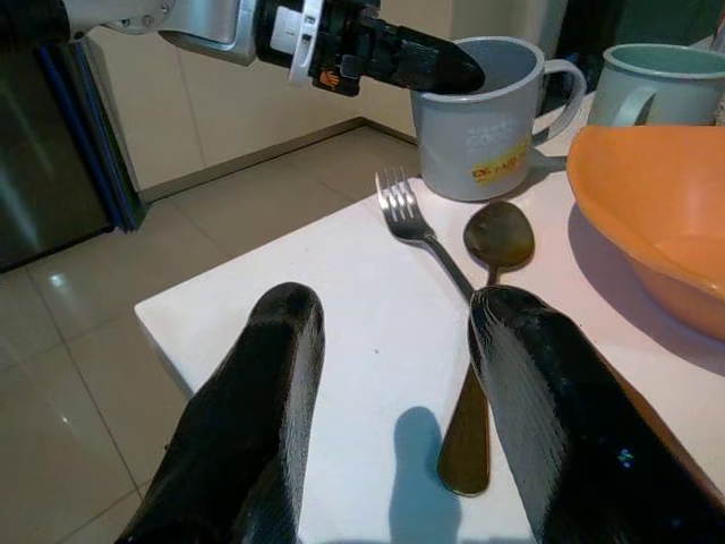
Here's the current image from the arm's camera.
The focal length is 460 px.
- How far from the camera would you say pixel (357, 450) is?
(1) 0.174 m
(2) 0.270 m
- (1) 0.174 m
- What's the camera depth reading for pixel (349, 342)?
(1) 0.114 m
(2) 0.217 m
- (2) 0.217 m
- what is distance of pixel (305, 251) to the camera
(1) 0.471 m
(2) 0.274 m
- (2) 0.274 m
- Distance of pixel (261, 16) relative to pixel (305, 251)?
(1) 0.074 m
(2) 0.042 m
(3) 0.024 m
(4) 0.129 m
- (4) 0.129 m
